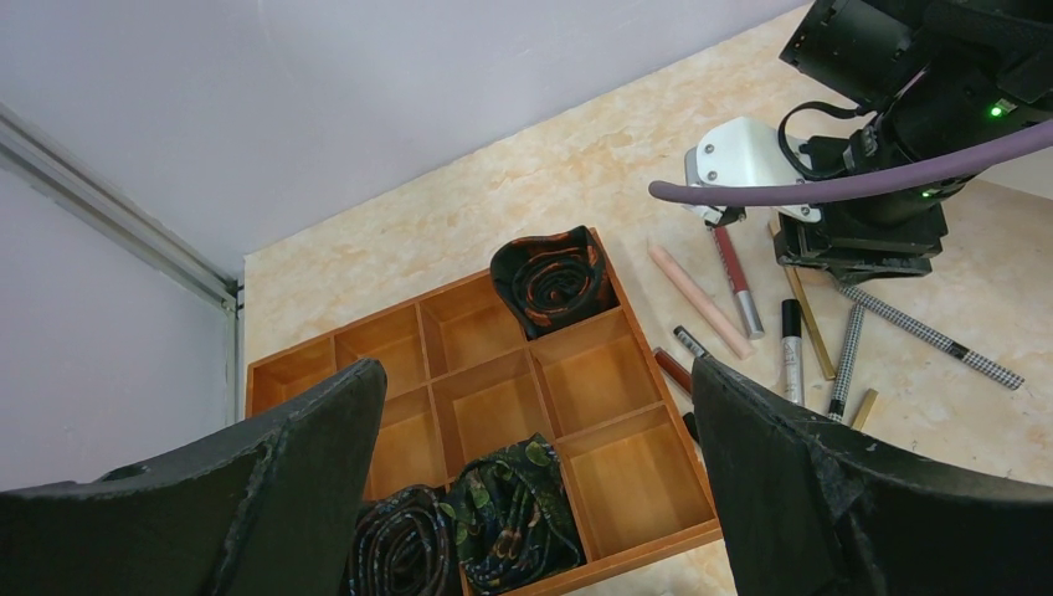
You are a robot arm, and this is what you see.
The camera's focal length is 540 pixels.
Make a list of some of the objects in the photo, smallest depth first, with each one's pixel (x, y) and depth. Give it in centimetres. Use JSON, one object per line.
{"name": "checkered paper straw", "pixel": [1005, 376], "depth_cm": 36.7}
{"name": "rolled dark belt", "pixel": [401, 545], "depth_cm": 36.8}
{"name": "checkered paper straw", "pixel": [852, 334], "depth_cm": 40.6}
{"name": "rolled dark belt", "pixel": [560, 281], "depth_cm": 44.6}
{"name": "red marker", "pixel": [738, 281], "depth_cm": 44.8}
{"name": "wooden compartment tray", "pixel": [466, 383], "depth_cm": 45.1}

